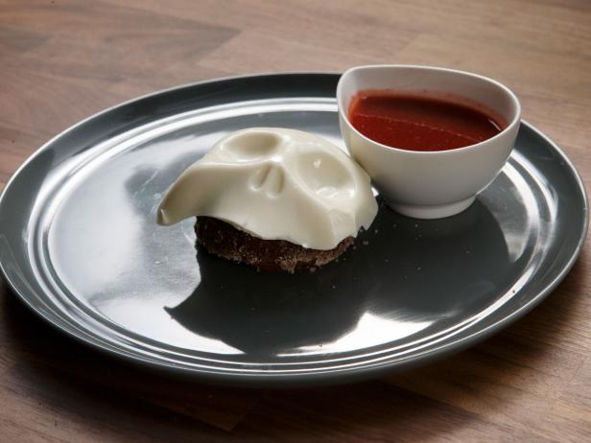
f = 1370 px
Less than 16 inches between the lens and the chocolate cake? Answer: No.
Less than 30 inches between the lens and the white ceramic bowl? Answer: Yes.
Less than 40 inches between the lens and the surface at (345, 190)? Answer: Yes.
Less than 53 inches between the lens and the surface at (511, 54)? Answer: Yes.
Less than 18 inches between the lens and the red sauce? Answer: No.
